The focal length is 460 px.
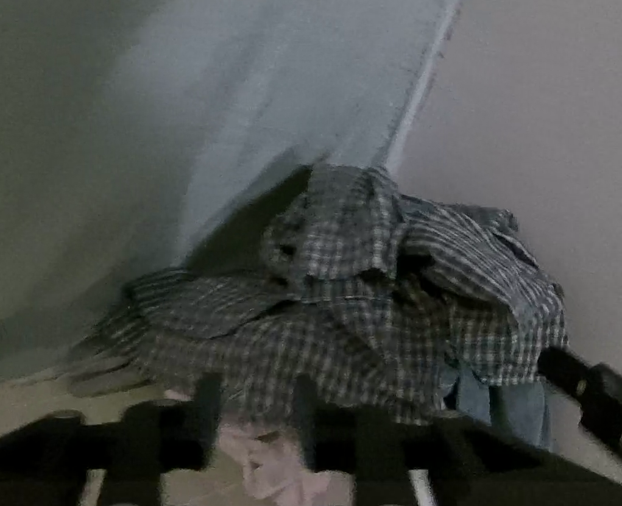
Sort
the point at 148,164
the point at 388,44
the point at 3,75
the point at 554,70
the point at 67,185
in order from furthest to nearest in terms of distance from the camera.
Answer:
the point at 388,44 → the point at 554,70 → the point at 148,164 → the point at 67,185 → the point at 3,75

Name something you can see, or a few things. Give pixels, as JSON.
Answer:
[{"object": "crumpled shirt", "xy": [379, 297]}]

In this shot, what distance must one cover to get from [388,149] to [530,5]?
10.58 inches

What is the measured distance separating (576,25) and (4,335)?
636 mm

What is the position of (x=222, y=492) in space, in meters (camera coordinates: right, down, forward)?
(-0.067, 0.192, 0.326)

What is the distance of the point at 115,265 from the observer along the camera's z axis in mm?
375

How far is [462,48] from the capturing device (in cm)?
49.1

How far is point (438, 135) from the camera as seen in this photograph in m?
0.538

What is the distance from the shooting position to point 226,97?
1.242ft

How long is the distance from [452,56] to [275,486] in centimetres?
49.8

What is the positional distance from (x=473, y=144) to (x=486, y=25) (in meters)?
0.147

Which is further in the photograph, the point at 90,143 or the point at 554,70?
the point at 554,70

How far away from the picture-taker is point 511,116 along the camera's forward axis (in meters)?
0.460

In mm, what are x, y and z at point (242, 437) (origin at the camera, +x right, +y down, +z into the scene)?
(-52, 145, 336)

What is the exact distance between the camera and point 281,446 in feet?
1.066

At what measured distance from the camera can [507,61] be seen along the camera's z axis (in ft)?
1.479

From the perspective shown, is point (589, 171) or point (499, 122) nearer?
point (589, 171)

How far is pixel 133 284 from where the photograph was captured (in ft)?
1.325
